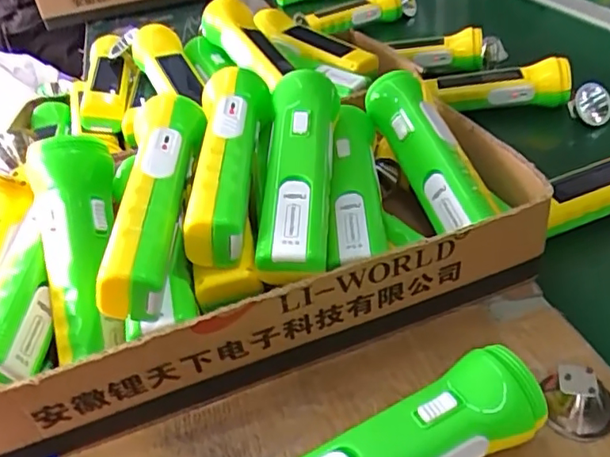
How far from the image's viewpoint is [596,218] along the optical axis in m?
0.47

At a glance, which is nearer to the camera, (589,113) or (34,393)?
(34,393)

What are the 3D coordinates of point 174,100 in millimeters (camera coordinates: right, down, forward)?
(-92, -90, 399)

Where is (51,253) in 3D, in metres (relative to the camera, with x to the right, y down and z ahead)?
(-0.157, 0.015, 0.352)

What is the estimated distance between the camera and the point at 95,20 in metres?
1.04

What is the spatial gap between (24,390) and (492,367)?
0.25m

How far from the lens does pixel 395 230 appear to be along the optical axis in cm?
40.5

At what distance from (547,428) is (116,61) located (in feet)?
1.82

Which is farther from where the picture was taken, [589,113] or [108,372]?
[589,113]

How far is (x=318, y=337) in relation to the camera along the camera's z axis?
0.36 m

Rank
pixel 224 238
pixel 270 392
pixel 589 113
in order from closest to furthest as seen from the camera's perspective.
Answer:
pixel 224 238, pixel 270 392, pixel 589 113

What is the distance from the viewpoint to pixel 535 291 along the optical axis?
0.41 meters

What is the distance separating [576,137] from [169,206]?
1.572 feet

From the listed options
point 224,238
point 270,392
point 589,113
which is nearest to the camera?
point 224,238

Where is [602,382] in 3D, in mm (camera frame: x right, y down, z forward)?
(177, 92, 336)

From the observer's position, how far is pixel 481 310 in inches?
15.93

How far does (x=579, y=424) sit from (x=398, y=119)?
0.796 feet

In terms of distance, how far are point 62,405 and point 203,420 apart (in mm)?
84

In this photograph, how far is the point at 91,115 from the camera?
57.7cm

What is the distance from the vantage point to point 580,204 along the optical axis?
450 millimetres

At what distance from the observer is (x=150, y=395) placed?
1.120ft

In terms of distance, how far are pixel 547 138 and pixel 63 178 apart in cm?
53.2

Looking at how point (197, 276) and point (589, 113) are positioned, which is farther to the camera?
point (589, 113)
